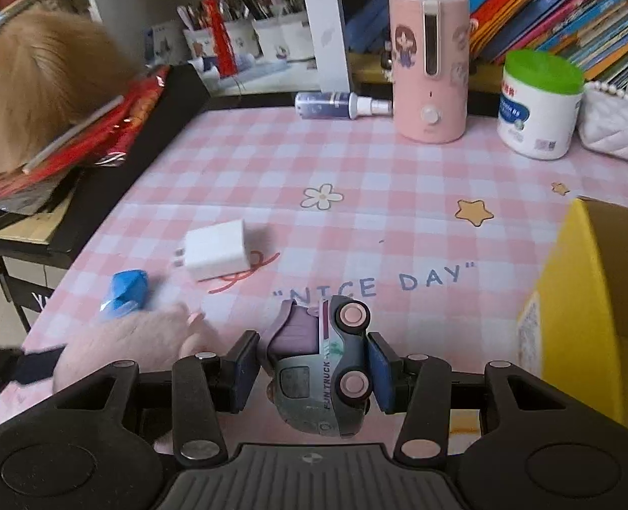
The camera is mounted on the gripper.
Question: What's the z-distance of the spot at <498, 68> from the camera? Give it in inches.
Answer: 16.9

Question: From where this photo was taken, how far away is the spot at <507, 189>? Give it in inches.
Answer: 13.0

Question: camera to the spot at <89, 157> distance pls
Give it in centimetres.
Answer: 39.9

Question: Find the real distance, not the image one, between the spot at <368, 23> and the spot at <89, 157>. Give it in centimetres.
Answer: 41.2

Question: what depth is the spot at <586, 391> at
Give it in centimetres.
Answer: 11.0

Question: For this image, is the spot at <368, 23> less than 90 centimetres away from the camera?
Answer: Yes.

